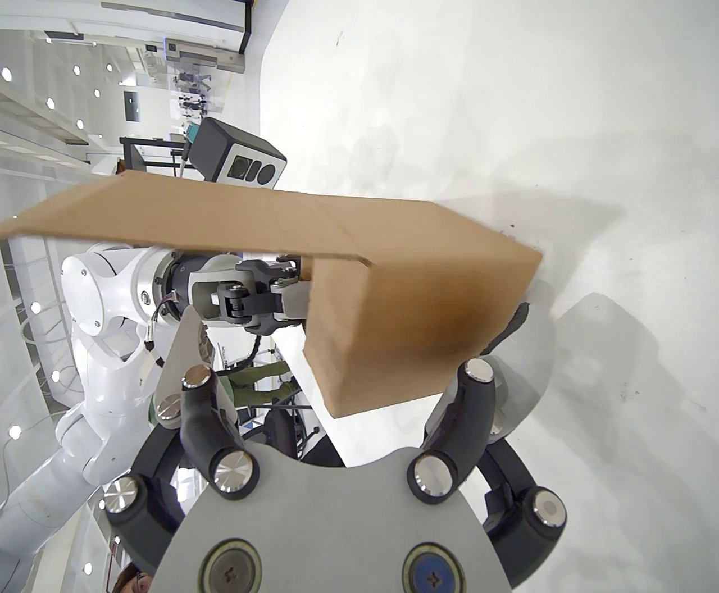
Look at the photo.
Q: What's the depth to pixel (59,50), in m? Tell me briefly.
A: Pixel (59,50) is at a depth of 3.223m.
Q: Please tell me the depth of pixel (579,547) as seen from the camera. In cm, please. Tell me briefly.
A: Pixel (579,547) is at a depth of 10.0cm.
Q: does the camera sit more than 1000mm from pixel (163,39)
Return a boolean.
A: true
